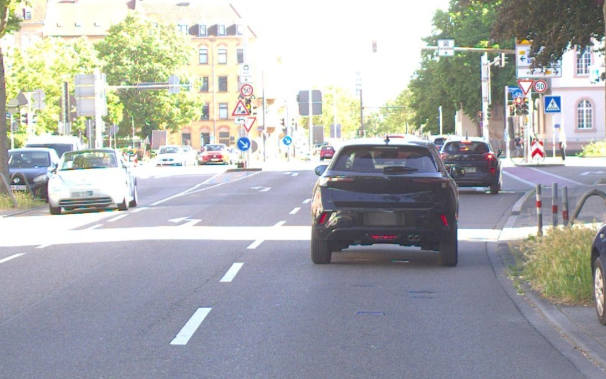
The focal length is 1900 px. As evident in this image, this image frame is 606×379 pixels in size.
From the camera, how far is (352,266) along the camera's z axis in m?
22.5

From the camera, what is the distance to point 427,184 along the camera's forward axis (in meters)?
21.9

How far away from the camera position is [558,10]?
51.3 metres

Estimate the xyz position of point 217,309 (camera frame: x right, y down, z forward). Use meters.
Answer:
(-0.76, 1.07, 17.00)

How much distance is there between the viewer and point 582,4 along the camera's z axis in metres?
51.4

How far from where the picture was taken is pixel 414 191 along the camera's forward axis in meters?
21.9

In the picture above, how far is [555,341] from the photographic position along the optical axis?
14693 millimetres

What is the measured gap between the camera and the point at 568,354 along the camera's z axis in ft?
45.3

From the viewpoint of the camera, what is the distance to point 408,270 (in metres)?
22.2

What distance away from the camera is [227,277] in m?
20.4
